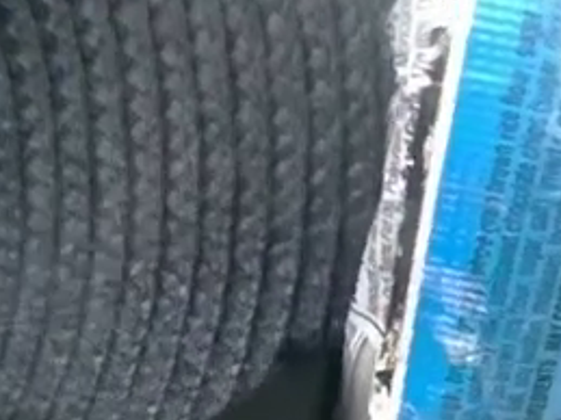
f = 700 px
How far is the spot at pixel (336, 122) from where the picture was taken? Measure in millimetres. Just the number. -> 99
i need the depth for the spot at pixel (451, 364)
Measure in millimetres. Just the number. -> 75
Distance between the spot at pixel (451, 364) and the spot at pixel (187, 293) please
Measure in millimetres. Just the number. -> 47
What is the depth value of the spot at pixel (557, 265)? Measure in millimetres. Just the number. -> 72
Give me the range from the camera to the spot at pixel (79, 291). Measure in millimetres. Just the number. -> 112
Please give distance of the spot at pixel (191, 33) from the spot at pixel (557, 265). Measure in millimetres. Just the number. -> 59
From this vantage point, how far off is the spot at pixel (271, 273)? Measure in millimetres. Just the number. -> 106
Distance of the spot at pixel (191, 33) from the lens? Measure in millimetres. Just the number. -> 102
